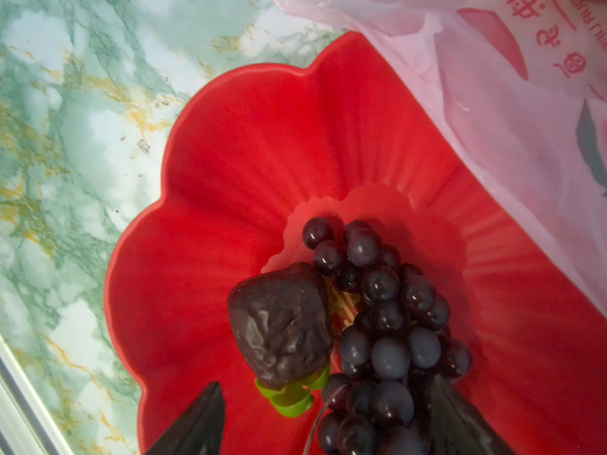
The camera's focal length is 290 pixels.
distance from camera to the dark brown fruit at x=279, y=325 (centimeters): 13.0
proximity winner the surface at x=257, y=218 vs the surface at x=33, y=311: surface at x=257, y=218
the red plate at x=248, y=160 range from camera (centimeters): 16.0
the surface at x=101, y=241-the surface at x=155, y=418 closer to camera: surface at x=155, y=418
